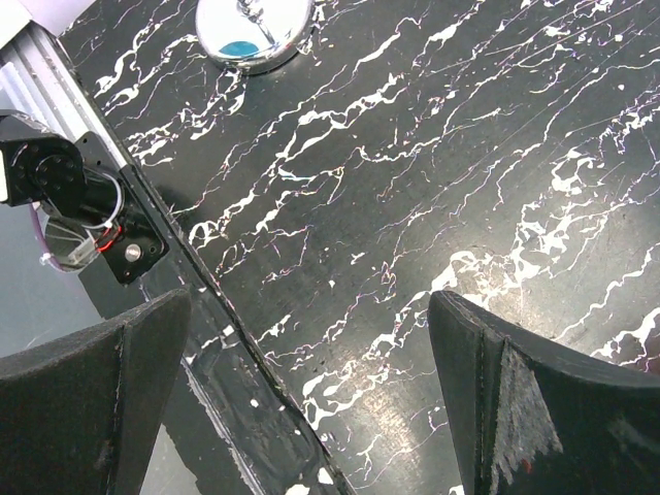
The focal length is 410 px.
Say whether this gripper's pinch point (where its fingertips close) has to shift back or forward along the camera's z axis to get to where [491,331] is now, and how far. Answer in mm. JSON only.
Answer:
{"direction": "back", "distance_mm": 50}

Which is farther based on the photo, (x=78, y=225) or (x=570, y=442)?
(x=78, y=225)

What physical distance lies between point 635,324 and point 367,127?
0.957 feet

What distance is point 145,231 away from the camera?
0.449 m

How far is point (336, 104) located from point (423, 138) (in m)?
0.099

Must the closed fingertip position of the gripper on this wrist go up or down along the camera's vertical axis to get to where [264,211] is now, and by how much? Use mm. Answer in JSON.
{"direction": "up", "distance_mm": 58}

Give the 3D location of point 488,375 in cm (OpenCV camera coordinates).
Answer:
(3.8, 3.0, 9.8)

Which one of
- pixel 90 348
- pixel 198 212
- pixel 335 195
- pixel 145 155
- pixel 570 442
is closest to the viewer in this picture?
pixel 570 442

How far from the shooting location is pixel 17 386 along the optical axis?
0.064 meters

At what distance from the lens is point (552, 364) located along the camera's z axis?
77 mm

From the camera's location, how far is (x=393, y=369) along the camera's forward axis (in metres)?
0.365

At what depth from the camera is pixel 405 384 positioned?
0.360 metres

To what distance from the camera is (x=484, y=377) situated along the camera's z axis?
0.100 metres

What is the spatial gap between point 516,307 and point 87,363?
33.9cm

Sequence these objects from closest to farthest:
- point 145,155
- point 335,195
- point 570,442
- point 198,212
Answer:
point 570,442 < point 335,195 < point 198,212 < point 145,155

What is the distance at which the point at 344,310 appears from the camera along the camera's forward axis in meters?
0.385

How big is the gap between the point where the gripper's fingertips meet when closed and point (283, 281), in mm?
259

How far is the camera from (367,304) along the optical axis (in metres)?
0.380

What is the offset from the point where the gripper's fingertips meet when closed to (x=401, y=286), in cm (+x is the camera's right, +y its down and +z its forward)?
(7.3, 1.5, 22.6)

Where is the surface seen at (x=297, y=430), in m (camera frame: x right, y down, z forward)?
(-0.031, 0.168, 0.379)

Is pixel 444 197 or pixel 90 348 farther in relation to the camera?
pixel 444 197

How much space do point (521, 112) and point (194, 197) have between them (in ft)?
1.124

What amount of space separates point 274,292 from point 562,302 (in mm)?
260

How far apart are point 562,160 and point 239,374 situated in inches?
14.28

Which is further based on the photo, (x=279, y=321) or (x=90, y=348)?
(x=279, y=321)

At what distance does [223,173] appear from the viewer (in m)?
0.443

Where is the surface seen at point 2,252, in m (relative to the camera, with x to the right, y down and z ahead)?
(-0.415, 0.001, 0.507)
